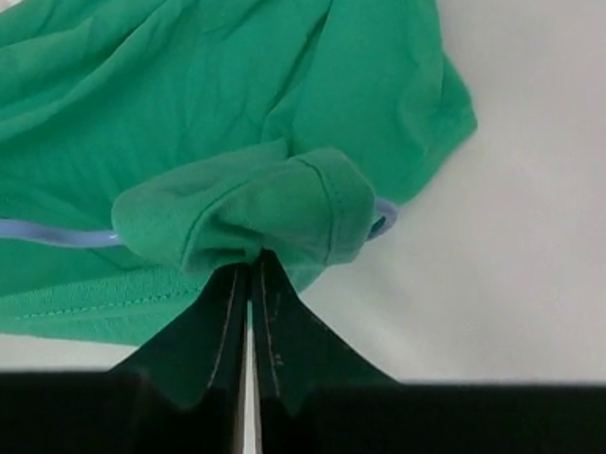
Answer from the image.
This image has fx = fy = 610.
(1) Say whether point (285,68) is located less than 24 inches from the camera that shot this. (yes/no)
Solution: Yes.
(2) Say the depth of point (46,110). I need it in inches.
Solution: Estimated at 12.9 inches.
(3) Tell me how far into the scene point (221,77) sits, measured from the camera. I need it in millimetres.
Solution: 348 millimetres, roughly.
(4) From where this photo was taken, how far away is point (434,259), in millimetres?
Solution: It's roughly 346 millimetres from the lens.
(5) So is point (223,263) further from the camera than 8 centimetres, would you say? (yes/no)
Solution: Yes.
